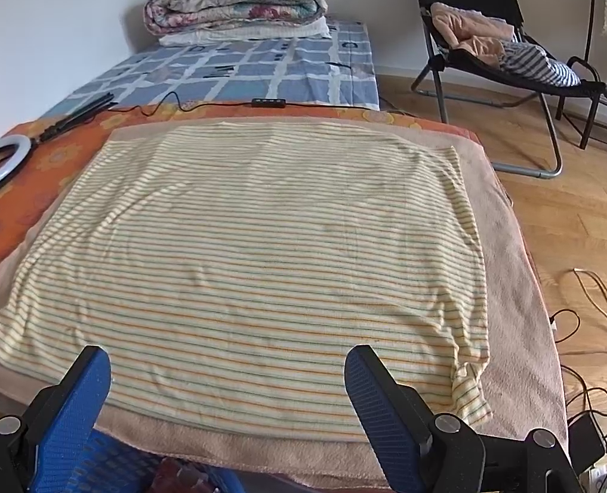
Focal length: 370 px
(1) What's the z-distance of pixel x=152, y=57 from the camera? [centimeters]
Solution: 119.3 centimeters
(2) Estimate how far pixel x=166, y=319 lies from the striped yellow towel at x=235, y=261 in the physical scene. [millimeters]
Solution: 95 millimeters
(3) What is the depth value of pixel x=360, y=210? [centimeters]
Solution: 43.8 centimeters
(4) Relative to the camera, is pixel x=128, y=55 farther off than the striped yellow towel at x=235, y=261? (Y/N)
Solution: Y
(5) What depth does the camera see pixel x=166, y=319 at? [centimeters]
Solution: 32.4 centimeters
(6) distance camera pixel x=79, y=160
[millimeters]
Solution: 574 millimeters
